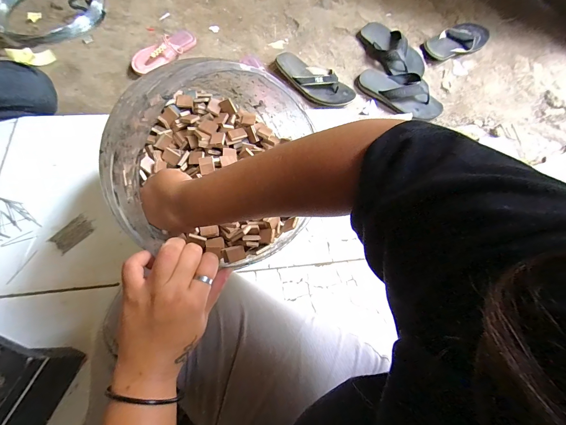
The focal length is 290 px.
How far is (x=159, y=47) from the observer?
32.40 inches

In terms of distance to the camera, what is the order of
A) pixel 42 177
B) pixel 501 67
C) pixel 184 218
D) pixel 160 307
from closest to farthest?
pixel 160 307 < pixel 184 218 < pixel 42 177 < pixel 501 67

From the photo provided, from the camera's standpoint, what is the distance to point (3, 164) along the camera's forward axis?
0.589 meters

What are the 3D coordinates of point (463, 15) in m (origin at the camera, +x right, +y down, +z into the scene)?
(0.652, -0.711, 1.030)

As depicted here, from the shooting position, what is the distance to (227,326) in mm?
328

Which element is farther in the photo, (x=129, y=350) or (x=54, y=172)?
(x=54, y=172)

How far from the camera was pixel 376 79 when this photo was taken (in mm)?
863

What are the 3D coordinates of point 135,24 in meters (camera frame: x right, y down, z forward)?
(-0.477, -0.605, 0.921)

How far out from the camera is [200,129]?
435 mm

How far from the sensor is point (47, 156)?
61.3 centimetres

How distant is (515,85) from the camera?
3.138ft

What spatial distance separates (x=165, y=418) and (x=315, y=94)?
0.810 m

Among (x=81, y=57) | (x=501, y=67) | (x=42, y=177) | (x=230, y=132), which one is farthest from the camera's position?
(x=501, y=67)

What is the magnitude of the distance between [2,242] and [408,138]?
68.8cm

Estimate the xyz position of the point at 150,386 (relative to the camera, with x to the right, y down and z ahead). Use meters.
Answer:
(-0.110, 0.145, 0.238)

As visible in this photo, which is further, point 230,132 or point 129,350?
point 230,132

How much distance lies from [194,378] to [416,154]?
1.025 feet

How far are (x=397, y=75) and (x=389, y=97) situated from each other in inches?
2.83

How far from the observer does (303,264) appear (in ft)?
1.867

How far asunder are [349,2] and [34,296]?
1228 mm

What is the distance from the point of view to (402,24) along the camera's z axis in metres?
0.973

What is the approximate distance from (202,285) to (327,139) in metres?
0.165

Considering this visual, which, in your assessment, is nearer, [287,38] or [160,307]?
[160,307]
